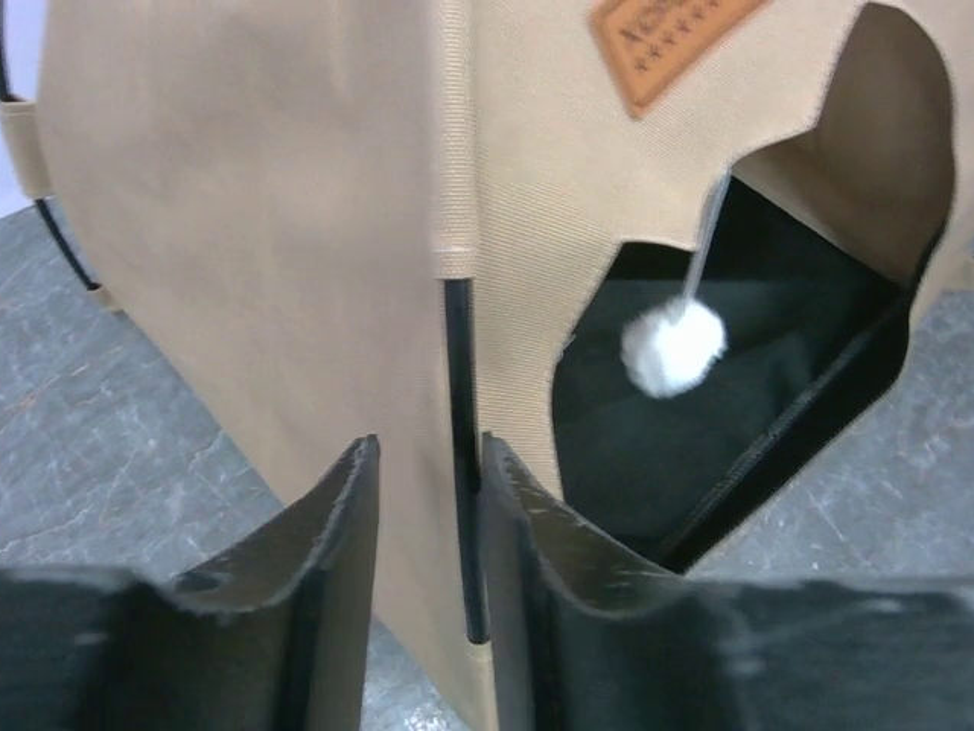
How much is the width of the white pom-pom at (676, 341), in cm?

~4.5 cm

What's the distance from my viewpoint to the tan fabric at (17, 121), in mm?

~303 mm

